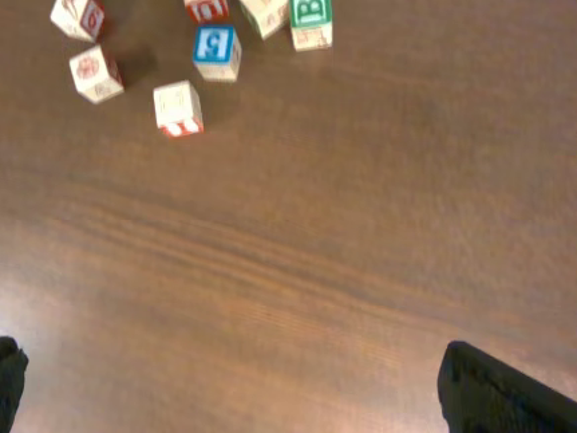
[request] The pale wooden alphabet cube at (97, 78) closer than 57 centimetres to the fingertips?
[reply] Yes
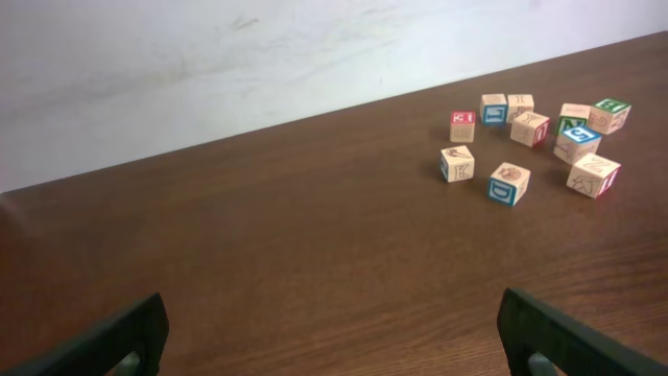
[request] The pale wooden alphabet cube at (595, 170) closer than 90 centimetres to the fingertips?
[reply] Yes
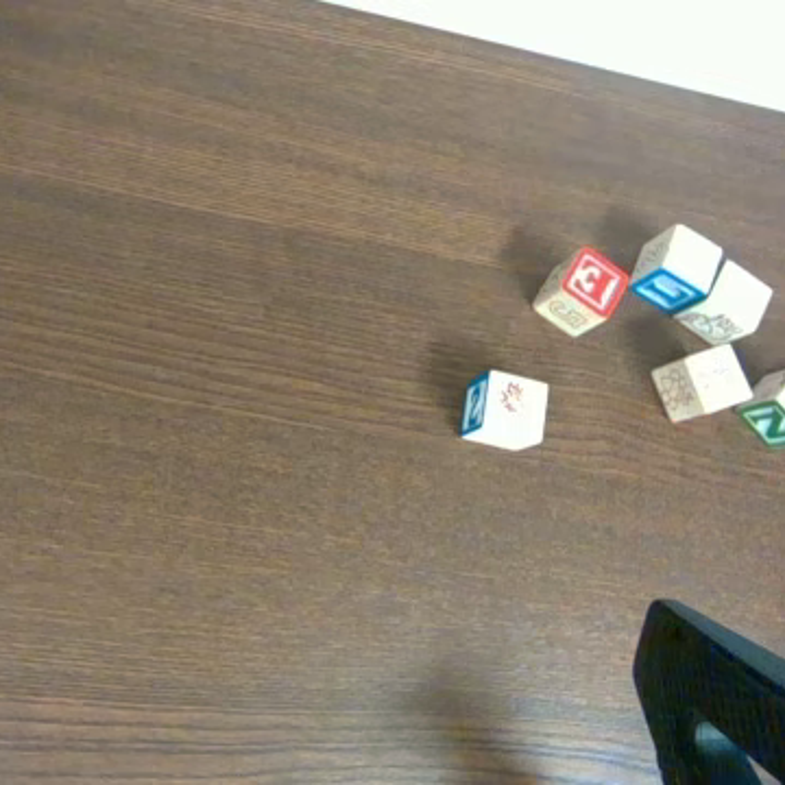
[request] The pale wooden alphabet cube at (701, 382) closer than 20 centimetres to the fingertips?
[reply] No
